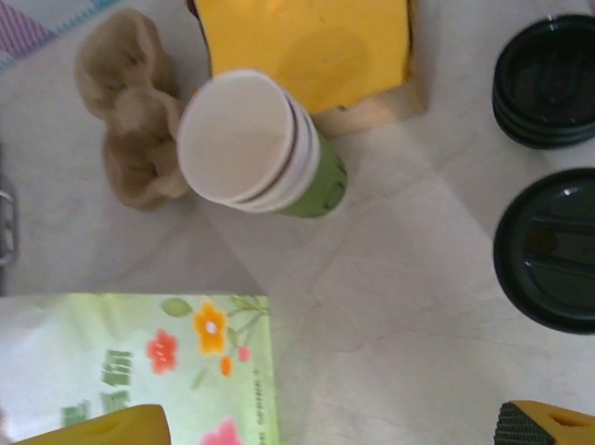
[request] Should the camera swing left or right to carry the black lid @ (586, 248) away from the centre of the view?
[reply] left
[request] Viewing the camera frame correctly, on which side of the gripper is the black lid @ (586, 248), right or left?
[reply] right
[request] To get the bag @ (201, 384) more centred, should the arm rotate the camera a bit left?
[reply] yes
